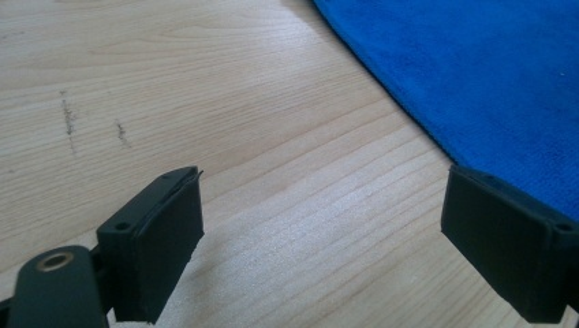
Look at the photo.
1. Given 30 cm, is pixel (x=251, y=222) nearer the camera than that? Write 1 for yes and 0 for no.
1
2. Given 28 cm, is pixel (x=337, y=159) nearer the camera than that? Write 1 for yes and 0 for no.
1
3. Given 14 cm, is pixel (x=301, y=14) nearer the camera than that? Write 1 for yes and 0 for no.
0
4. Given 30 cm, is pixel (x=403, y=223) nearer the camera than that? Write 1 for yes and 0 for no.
1
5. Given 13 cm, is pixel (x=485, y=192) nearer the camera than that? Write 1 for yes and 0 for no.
1
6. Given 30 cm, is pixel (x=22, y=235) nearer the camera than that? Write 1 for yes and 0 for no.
1
